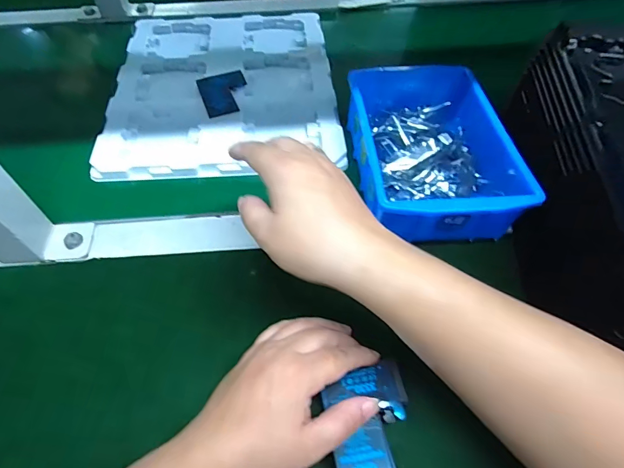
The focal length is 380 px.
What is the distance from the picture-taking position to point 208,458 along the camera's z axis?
0.204m

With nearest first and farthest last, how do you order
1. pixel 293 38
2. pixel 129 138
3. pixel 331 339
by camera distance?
pixel 331 339 → pixel 129 138 → pixel 293 38

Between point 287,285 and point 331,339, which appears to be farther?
point 287,285

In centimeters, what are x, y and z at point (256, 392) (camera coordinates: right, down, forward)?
(-3.4, 9.5, 22.3)

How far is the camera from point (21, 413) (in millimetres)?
259

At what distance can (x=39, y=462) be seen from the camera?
0.818 ft

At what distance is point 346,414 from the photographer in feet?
0.780

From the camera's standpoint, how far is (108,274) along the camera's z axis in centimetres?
33.1

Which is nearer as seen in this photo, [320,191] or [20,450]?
[320,191]

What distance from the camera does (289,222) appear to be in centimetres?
21.6

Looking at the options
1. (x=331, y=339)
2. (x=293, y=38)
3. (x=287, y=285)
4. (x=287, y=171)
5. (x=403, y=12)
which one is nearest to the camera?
(x=287, y=171)

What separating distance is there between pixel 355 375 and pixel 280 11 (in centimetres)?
56.5

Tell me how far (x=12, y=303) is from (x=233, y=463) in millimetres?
245

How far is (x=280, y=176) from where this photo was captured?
22.6 cm

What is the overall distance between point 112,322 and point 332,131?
300mm

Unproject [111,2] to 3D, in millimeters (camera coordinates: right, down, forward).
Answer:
(-314, -361, 564)

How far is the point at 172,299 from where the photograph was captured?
322 mm

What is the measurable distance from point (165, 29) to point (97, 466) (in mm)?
568

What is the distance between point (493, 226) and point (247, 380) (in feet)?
0.824

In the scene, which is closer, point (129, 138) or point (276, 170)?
point (276, 170)

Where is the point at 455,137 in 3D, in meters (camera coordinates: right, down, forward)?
(0.145, -0.098, 0.399)

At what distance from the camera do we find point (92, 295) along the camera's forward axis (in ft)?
1.043
